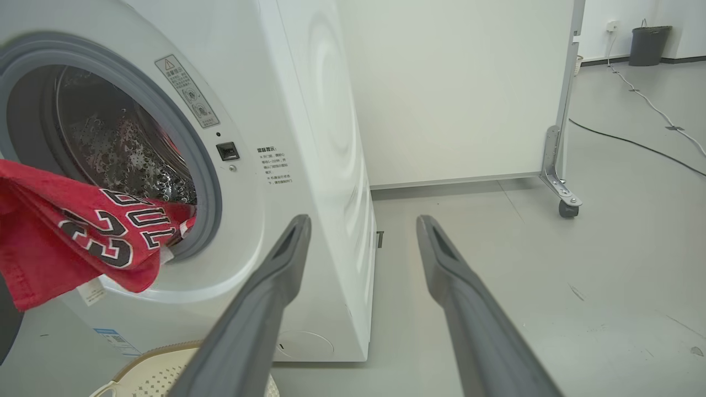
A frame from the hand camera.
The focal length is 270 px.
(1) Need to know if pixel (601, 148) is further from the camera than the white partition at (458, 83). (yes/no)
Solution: Yes.
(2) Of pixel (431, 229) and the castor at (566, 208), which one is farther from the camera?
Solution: castor at (566, 208)
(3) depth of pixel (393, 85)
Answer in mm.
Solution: 735
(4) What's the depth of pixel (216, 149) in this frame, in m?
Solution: 0.301
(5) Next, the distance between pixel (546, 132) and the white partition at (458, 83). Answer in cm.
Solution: 29.5
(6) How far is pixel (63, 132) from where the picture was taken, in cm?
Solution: 39.1
